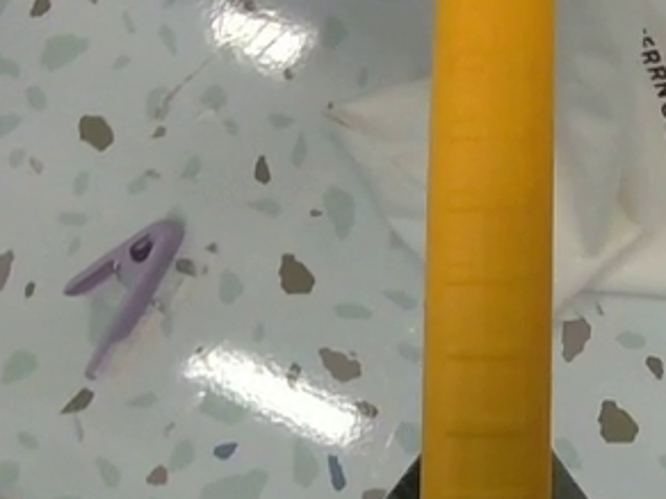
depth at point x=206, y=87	42.4 centimeters
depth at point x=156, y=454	42.0 centimeters
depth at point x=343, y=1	40.6 centimeters
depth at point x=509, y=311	7.0 centimeters
